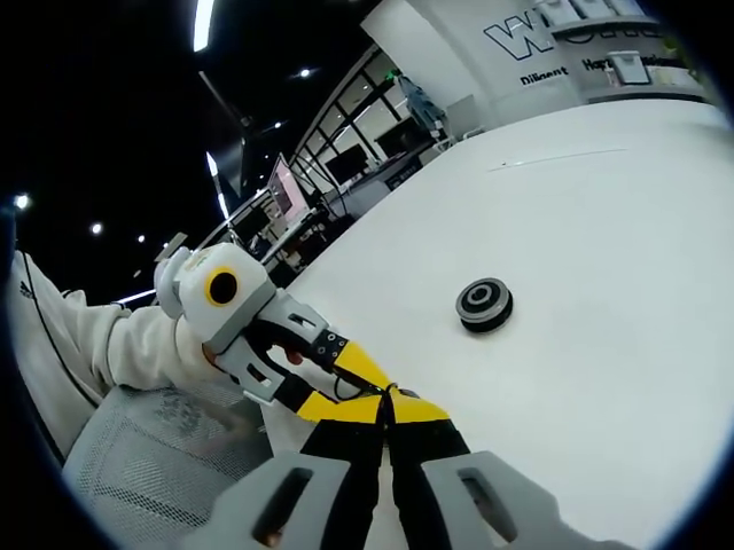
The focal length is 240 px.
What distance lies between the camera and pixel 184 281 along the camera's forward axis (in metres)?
0.127

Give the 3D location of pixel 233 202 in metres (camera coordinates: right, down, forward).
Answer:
(-3.249, -1.788, 4.569)

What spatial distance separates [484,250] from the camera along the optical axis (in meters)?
0.240

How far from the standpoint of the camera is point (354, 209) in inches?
103.41

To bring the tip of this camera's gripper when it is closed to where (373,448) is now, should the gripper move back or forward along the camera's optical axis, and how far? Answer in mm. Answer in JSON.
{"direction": "back", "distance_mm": 63}

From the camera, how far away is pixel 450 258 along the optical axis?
10.69 inches

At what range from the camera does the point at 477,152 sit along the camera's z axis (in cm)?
61.0

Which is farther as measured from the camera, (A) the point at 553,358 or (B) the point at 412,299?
(B) the point at 412,299

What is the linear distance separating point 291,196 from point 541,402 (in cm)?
92.4

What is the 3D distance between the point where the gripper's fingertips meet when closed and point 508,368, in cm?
7.8

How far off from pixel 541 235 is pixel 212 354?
1.062 ft

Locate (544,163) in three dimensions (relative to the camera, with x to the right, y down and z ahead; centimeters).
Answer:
(28.2, -20.1, 30.4)

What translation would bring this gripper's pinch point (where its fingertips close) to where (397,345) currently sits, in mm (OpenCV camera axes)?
(14, -4, 87)

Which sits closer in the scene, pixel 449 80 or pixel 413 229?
pixel 413 229

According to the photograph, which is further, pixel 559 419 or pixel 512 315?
pixel 512 315

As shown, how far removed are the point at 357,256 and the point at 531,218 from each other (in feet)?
1.111

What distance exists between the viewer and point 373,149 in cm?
395.7

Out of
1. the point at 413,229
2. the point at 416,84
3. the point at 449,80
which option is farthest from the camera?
the point at 416,84

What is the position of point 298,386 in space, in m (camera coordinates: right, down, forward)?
(-0.051, 0.068, 0.141)

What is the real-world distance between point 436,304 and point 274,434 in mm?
219

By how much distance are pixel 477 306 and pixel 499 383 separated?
0.189ft

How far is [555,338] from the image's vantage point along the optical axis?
11.9 centimetres

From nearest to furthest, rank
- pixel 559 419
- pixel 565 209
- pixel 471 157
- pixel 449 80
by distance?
1. pixel 559 419
2. pixel 565 209
3. pixel 471 157
4. pixel 449 80

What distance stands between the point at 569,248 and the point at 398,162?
224.6cm

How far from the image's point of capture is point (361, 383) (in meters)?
0.148

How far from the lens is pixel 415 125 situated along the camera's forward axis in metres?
2.492

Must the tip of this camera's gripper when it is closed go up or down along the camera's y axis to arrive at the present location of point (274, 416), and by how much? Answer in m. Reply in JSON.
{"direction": "down", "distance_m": 0.094}
